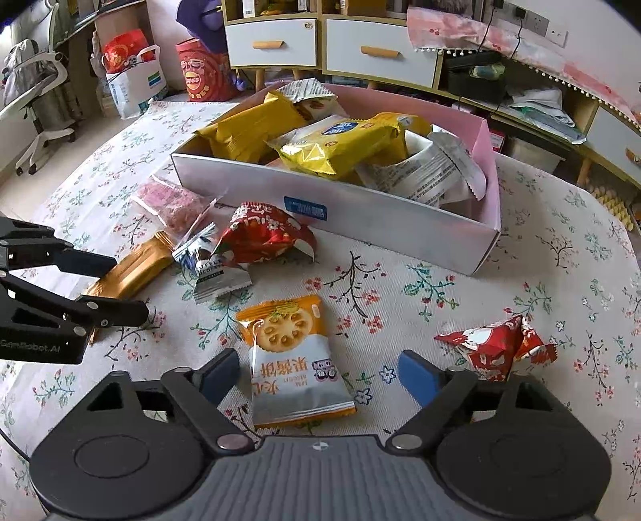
real distance point x=348, y=362 to point x=375, y=221 (cm)	8.8
the orange-and-white cracker packet near x=295, y=361 to point x=152, y=115 straight line (cm)	48.5
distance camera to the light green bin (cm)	not visible
point x=390, y=265 distance to camera (cm)	19.2
